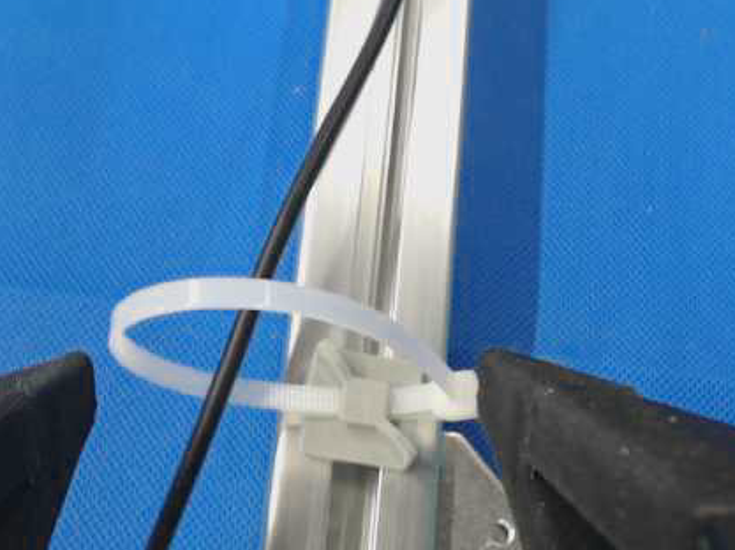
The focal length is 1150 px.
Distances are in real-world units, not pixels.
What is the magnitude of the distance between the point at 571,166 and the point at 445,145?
0.046m

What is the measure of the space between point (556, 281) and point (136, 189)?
0.315 ft

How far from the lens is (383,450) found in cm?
20.3

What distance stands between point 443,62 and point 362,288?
0.055 m

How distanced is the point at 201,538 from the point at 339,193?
0.243 feet

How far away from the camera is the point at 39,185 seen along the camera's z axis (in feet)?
0.837

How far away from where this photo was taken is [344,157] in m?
0.233

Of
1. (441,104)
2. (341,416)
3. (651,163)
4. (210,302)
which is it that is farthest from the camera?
(651,163)

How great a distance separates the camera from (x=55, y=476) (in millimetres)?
141

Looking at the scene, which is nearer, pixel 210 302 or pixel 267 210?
pixel 210 302

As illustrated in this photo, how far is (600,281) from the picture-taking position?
257mm

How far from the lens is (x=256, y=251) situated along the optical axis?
25.4 cm

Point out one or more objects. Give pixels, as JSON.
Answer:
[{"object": "small white ring", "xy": [252, 328]}, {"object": "wire", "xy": [193, 468]}]

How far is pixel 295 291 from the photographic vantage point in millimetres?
164

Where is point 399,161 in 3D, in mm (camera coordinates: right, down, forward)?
(6, -23, 236)

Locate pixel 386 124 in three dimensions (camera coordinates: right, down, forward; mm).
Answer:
(4, -31, 239)

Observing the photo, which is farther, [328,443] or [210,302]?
[328,443]

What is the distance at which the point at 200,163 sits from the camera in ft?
0.858
